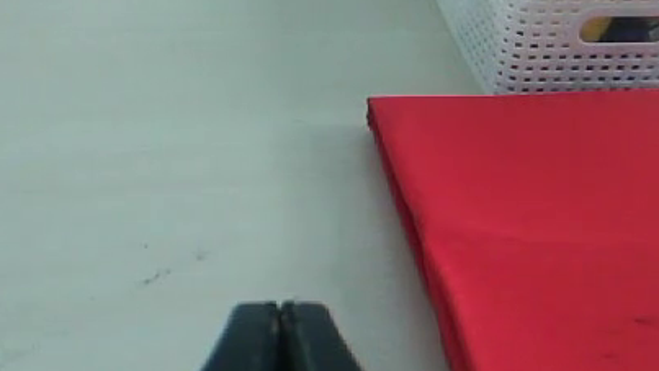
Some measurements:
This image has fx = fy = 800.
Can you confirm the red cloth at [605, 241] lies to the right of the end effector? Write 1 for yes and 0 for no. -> 1
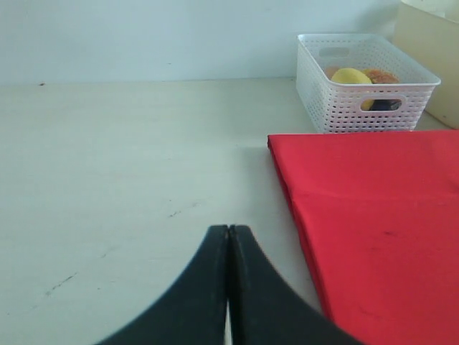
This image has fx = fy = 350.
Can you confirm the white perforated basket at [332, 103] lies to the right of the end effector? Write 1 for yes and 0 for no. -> 1
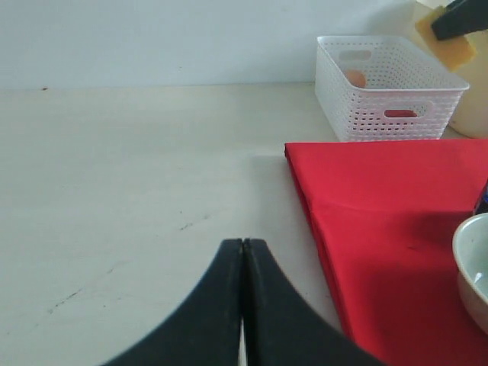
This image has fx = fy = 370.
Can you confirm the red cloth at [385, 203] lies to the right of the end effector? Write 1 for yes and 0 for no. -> 1
